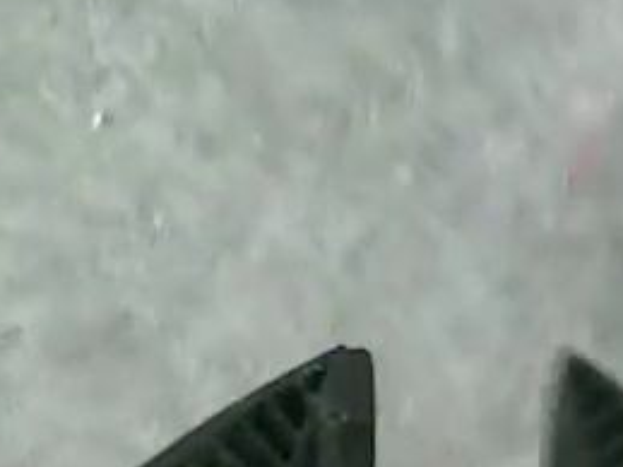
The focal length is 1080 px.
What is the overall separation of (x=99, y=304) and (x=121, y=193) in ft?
0.075

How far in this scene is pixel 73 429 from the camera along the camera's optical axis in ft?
0.740

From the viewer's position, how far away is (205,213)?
211 mm

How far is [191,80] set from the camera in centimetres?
20.3

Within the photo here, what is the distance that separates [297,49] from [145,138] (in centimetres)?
3.3

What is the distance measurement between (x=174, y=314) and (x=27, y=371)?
31mm

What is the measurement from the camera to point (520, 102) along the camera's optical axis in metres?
0.203

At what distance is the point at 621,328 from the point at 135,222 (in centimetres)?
9.9

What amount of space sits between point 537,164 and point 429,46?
0.102ft

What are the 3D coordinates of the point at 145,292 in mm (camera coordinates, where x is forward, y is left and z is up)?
(216, 32, -11)

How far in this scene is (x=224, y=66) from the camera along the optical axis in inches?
7.97

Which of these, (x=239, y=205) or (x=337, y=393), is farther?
(x=239, y=205)

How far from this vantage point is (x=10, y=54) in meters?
0.203

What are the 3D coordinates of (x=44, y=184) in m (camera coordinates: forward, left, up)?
(0.210, 0.049, 0.009)

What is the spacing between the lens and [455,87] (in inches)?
7.96

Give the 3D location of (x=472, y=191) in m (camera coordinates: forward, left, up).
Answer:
(0.208, -0.031, 0.008)

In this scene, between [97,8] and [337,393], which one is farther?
[97,8]

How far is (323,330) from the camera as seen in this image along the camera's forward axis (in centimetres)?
21.8

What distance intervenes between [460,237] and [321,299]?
3.0cm

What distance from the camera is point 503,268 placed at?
21.3cm
